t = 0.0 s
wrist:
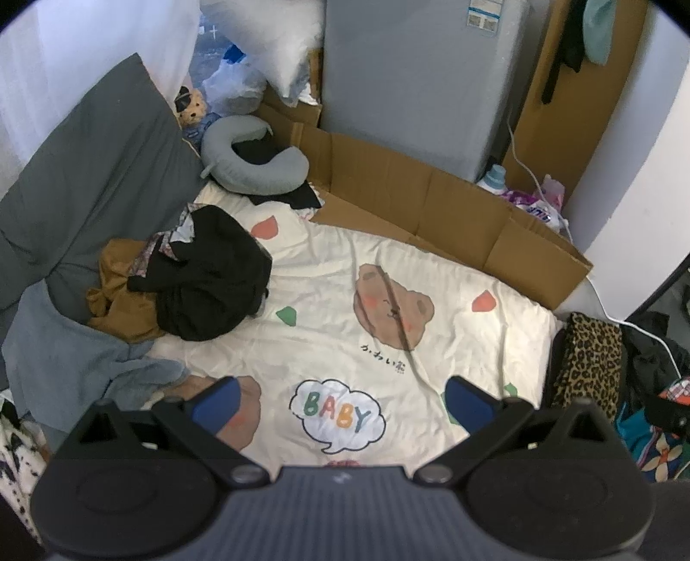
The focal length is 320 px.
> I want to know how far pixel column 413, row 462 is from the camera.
52.8 cm
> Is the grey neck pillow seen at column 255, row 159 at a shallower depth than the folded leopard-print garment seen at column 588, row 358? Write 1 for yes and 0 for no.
0
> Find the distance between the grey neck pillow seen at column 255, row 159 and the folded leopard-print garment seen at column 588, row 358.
98.4 cm
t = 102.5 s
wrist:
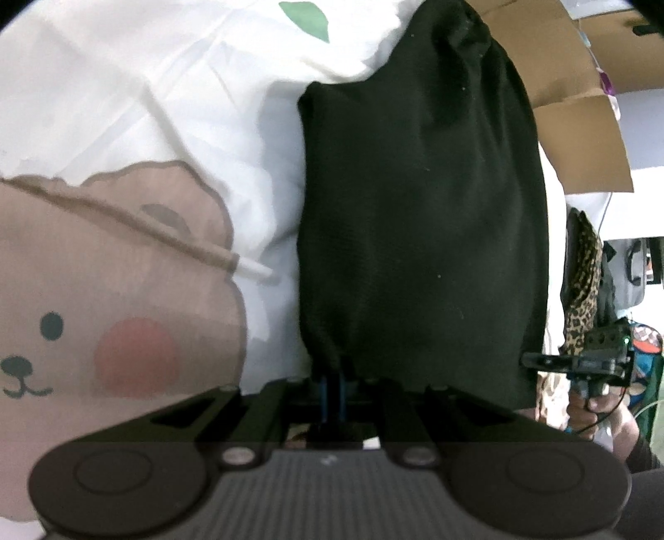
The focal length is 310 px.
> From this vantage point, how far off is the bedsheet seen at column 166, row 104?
10.2 cm
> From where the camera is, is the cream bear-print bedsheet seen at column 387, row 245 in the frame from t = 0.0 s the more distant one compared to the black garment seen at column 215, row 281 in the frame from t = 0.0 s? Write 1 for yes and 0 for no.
1
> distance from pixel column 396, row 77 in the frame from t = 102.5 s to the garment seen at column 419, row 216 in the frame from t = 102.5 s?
11.9 cm
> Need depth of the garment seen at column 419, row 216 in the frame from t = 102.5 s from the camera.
17.5 cm
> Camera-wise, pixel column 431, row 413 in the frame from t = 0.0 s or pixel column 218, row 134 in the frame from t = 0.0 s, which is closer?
Pixel column 431, row 413 in the frame from t = 0.0 s
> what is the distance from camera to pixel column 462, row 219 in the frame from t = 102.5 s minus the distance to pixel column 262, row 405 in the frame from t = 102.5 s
12.3 cm
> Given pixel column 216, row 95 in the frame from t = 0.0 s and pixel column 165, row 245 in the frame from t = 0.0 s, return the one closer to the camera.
Pixel column 165, row 245 in the frame from t = 0.0 s
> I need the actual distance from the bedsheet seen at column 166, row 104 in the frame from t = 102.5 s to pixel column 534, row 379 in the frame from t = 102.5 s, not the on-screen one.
46.3 cm
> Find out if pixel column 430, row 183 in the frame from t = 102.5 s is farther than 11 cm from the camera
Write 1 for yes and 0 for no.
1
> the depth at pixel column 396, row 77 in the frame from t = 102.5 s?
18.4 cm
